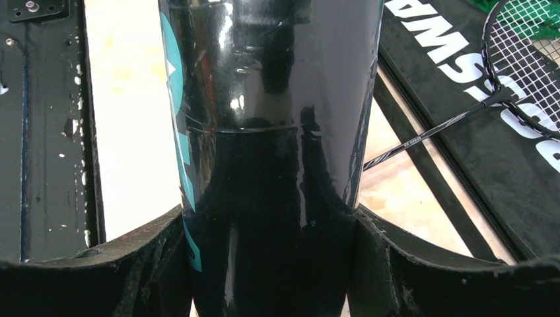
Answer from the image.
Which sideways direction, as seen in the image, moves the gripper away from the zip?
left
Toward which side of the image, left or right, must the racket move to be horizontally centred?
left
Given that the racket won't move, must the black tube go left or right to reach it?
right
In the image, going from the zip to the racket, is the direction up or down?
up
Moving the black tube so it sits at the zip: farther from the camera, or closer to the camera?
farther
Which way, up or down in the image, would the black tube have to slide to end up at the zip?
down
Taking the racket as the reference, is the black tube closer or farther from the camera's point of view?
closer
